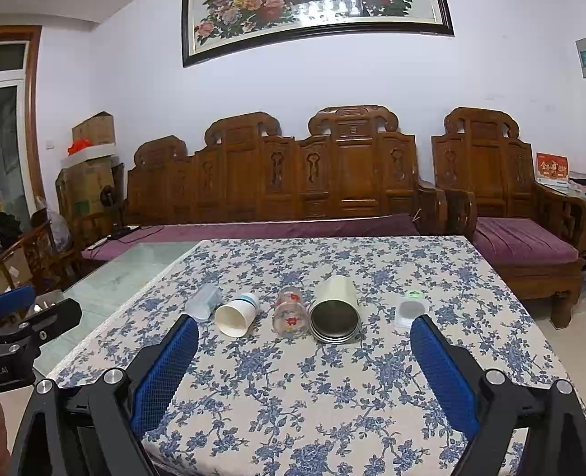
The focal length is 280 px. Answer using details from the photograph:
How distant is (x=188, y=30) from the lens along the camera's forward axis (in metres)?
1.506

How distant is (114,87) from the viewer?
180.8 cm

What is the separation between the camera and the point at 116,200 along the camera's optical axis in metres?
1.820

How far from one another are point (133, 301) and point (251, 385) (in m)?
0.467

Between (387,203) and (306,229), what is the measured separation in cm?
48.7

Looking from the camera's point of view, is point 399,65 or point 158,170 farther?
point 158,170

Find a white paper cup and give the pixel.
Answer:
[236,315]

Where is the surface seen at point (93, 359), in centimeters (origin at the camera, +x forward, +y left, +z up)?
(43.4, 42.6, -25.3)

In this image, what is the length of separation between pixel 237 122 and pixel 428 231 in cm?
129.8

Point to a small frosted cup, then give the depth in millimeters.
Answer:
(410,309), 468 millimeters

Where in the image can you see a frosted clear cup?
(203,301)

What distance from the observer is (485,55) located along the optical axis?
1129 mm

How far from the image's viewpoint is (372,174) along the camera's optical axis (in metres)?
1.502

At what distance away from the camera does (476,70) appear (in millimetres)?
1186

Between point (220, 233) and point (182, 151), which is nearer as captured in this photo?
point (220, 233)

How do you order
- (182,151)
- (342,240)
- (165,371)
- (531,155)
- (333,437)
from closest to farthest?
(165,371)
(333,437)
(342,240)
(531,155)
(182,151)

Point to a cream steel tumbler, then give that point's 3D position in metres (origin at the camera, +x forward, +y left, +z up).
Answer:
[335,308], at (0.490, -0.076, -0.128)

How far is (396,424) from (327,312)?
0.237 metres

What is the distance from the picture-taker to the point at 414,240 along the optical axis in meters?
0.870

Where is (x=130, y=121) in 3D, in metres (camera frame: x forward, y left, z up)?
(1.868, 1.343, 0.962)

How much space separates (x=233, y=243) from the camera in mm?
1019
